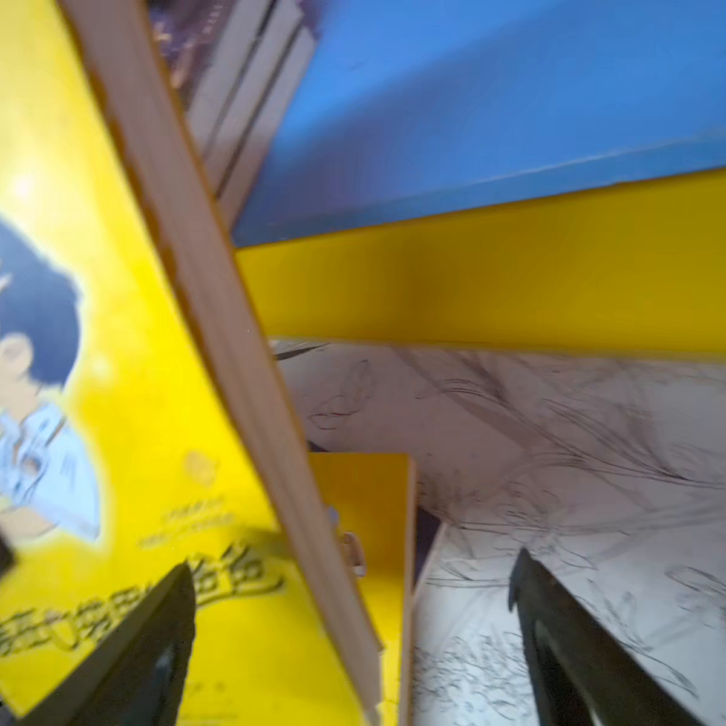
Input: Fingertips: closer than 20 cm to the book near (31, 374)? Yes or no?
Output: yes
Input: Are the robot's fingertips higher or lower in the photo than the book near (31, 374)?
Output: lower
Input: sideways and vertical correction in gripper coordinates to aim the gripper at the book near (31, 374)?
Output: 7.5 cm to the left and 4.0 cm up
